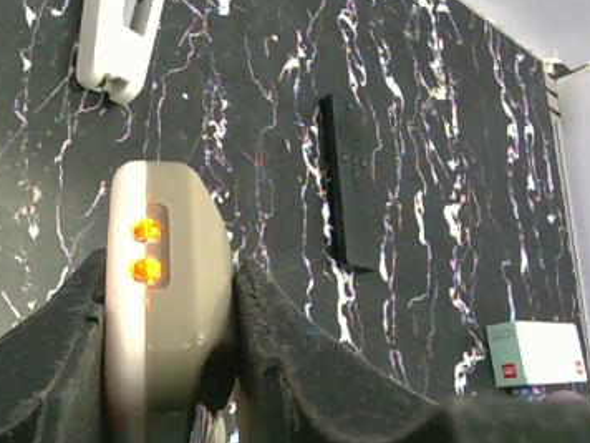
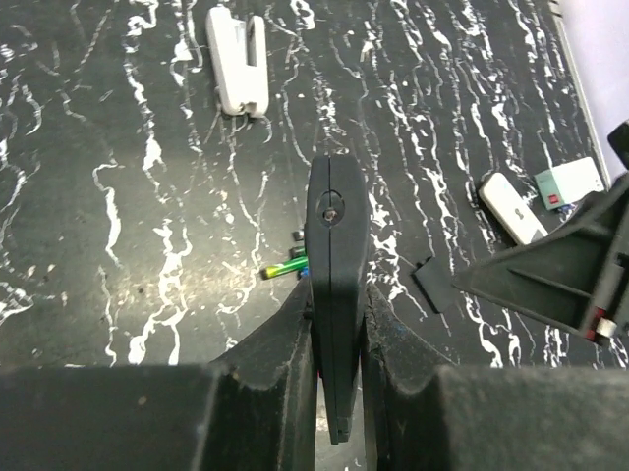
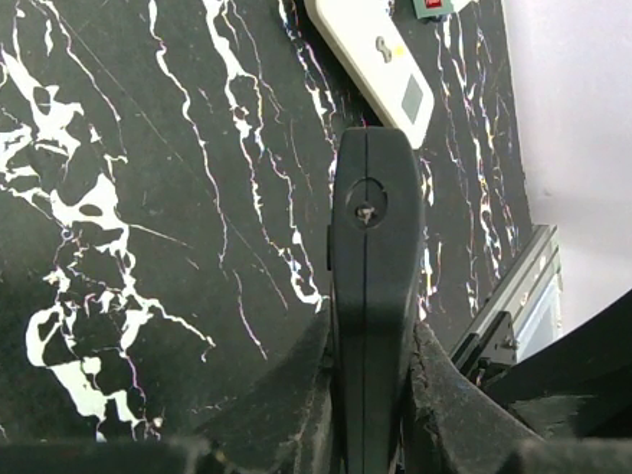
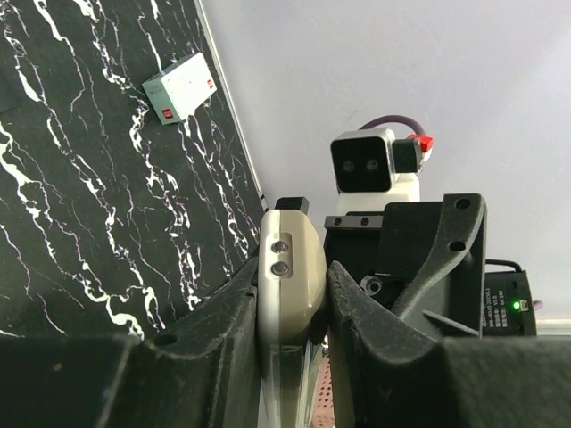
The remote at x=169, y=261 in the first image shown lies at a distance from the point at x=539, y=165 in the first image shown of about 32.8 inches.
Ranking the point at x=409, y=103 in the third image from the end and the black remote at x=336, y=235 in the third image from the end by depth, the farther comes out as the point at x=409, y=103 in the third image from the end.
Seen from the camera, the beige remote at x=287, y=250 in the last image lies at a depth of 4.6 inches.
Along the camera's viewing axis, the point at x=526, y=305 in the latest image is 11.0 inches out.
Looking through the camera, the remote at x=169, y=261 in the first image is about 4.5 inches away.
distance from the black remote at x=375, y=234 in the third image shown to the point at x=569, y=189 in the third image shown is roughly 27.2 inches
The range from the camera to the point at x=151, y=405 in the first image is 4.3 inches.
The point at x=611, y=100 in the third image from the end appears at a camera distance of 29.2 inches.
